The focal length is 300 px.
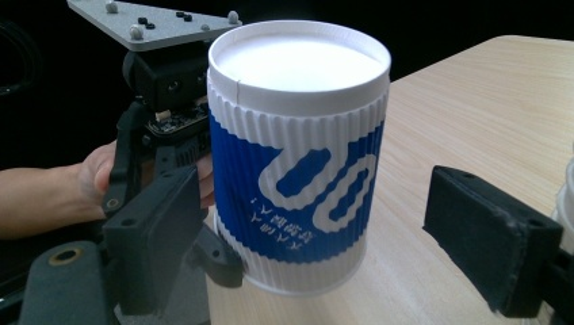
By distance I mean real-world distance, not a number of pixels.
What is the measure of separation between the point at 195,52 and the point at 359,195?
130mm

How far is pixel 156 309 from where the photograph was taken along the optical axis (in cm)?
6.7

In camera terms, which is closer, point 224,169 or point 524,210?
point 524,210

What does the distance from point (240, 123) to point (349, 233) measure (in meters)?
0.057

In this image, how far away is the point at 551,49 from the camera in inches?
16.93

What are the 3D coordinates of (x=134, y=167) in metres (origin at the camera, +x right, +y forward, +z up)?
(-0.081, 0.157, -0.003)

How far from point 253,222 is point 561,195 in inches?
5.22

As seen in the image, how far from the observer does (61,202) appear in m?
0.277

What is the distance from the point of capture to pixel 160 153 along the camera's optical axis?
163mm

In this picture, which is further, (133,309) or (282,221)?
(282,221)

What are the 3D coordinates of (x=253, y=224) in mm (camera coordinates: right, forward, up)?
(-11, 103, -22)

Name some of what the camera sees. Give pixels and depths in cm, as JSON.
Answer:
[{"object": "cup", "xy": [298, 168], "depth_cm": 8.7}]

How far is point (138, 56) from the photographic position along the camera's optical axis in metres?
0.154

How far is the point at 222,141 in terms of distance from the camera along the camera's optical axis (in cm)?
9.5

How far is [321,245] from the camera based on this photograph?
0.104 meters

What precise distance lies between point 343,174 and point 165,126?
0.395 feet

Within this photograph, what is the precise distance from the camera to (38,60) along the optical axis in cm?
92.5

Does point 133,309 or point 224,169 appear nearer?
point 133,309
